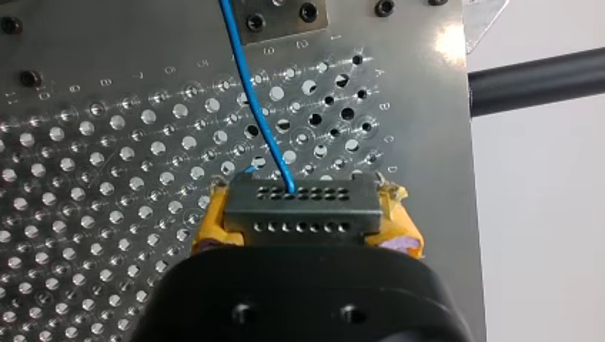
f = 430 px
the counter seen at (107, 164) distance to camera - 10.9 in
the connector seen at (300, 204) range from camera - 4.8 in
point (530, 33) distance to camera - 11.4 in
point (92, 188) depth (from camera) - 11.1 in
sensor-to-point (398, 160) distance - 11.4 in
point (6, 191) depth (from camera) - 11.2 in
